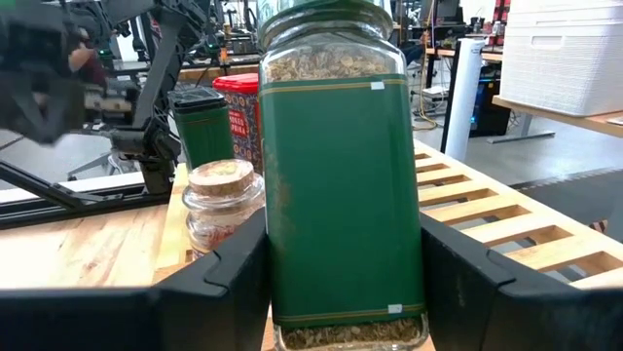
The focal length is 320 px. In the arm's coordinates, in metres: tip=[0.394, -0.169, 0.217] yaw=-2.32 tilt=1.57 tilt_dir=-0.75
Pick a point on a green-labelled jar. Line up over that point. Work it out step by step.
Green-labelled jar: at (341, 175)
Where the gripper would land: (338, 229)
Gap right in the picture ≈ -0.001 m
Gap up in the picture ≈ -0.018 m, ignoring height (the point only appears above the landing spot because of the viewpoint)
Picture right, in the arm's axes = (cos(yaw), sin(yaw)) = (cos(-2.32), sin(-2.32)) = (-0.681, -0.732)
Picture up, in the arm's axes = (-sin(yaw), cos(yaw)) = (0.732, -0.681)
Move = gap right * picture right + gap up * picture up = -0.001 * (-0.681, -0.732) + (-0.018) * (0.732, -0.681) = (-0.012, 0.013) m
Goal = tip + move = (0.394, -0.169) + (-0.012, 0.013) = (0.382, -0.156) m
Distance to move = sqrt((-0.012)^2 + 0.013^2) = 0.018 m
Lined up to begin with (within 0.02 m)? 0.018 < 0.02, so yes
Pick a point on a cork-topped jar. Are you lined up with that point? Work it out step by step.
Cork-topped jar: at (222, 203)
Where the gripper would land: (338, 229)
Gap right in the picture ≈ -0.048 m
Gap up in the picture ≈ 0.031 m
Picture right, in the arm's axes = (cos(yaw), sin(yaw)) = (cos(-2.32), sin(-2.32)) = (-0.681, -0.732)
Picture up, in the arm's axes = (-sin(yaw), cos(yaw)) = (0.732, -0.681)
Move = gap right * picture right + gap up * picture up = -0.048 * (-0.681, -0.732) + 0.031 * (0.732, -0.681) = (0.055, 0.014) m
Goal = tip + move = (0.394, -0.169) + (0.055, 0.014) = (0.449, -0.155) m
Distance to move = sqrt(0.055^2 + 0.014^2) = 0.057 m
Lined up (within 0.02 m)? 0.057 >= 0.02, so no
